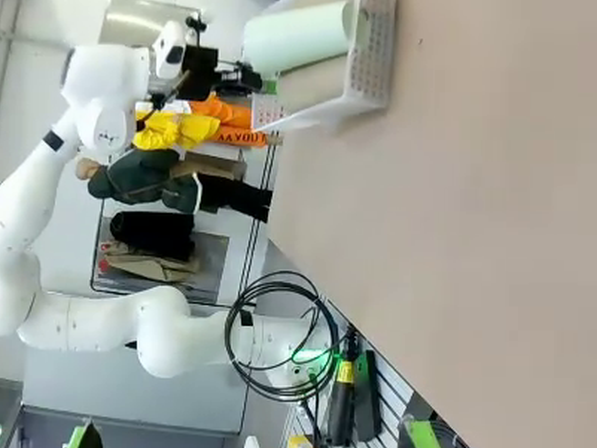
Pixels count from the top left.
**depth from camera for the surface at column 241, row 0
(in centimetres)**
406.9cm

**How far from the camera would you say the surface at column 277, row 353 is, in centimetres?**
102.5cm

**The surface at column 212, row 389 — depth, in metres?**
4.551m

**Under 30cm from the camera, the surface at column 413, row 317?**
No

